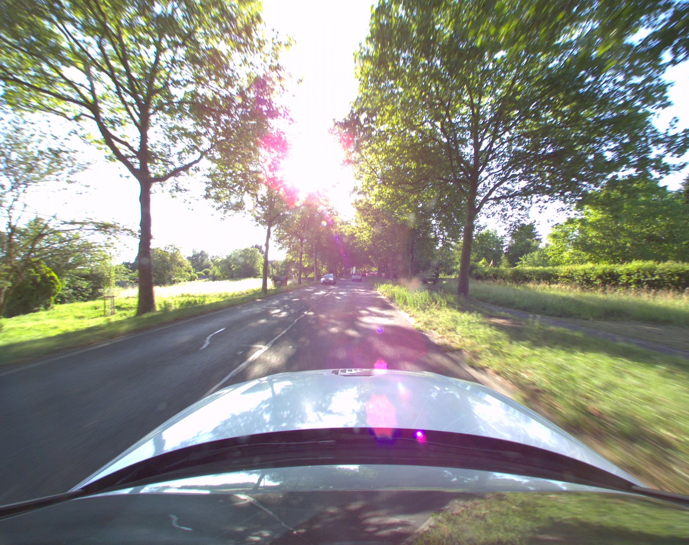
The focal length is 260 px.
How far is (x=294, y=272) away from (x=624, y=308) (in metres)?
71.9

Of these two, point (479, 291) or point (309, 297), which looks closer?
point (309, 297)

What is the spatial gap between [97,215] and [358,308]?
1397cm

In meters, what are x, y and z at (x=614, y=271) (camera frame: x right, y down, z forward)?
(20.02, 0.03, 19.46)

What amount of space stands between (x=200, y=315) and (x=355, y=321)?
5.81m

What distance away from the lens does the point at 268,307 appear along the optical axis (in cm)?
1174

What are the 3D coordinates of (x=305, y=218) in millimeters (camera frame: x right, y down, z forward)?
(-5326, -6265, 31288)

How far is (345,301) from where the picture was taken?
14.1 meters

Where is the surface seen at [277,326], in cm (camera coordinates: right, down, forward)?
(-210, 159, 754)

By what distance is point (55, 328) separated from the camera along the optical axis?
13513mm

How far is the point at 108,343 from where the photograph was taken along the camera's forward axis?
5762 mm

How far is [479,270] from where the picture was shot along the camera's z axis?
41.7 m

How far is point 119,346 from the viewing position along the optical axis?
5435mm

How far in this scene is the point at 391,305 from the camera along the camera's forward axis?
41.0 ft

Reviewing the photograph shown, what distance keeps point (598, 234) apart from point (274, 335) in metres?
32.9

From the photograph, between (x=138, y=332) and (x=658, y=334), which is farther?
(x=658, y=334)

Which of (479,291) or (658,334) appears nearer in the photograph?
(658,334)

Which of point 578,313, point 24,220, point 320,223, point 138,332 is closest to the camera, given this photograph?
point 138,332

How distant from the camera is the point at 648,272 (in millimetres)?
17163

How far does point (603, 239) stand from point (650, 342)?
20.8 meters

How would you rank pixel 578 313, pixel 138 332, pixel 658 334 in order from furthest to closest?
pixel 578 313 > pixel 658 334 > pixel 138 332

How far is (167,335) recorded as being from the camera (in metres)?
6.38

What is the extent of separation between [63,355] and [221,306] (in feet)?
21.2
